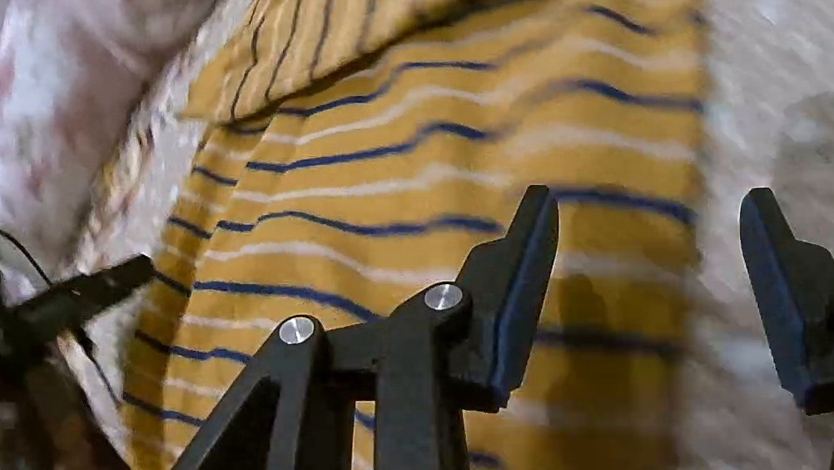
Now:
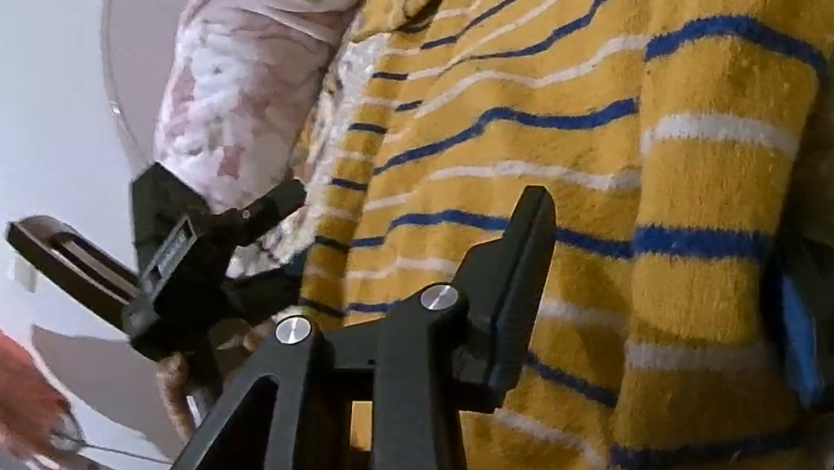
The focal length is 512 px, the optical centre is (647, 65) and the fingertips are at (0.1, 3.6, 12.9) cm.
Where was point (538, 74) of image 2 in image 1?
[370, 263]
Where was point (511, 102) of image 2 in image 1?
[347, 290]
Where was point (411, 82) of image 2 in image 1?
[236, 200]
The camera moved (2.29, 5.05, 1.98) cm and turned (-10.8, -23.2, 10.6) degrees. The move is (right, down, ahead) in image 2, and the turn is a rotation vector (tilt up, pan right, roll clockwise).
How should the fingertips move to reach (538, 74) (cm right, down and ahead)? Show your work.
In image 1: (370, 263)
Lens distortion: too large to triangulate
Depth ≈ 18.7 cm
Right of the camera = (x - centre x) · depth / focal length = (538 - 647) · 18.7 / 512 = -4.0 cm
Down from the camera = (y - centre y) · depth / focal length = (74 - 65) · 18.7 / 512 = 0.3 cm
From the fingertips = (right, down, depth) - fingertips = (-4.0, 0.3, 18.7) - (0.1, 3.6, 12.9) = (-4.1, -3.3, 5.8) cm
Would the fingertips close on that exact spot? no
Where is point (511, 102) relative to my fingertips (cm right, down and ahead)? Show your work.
In image 1: (347, 290)
Lens distortion: too large to triangulate
Depth ≈ 18.1 cm
Right of the camera = (x - centre x) · depth / focal length = (511 - 647) · 18.1 / 512 = -4.8 cm
Down from the camera = (y - centre y) · depth / focal length = (102 - 65) · 18.1 / 512 = 1.3 cm
From the fingertips = (right, down, depth) - fingertips = (-4.8, 1.3, 18.1) - (0.1, 3.6, 12.9) = (-4.9, -2.3, 5.2) cm
Would the fingertips close on that exact spot? no
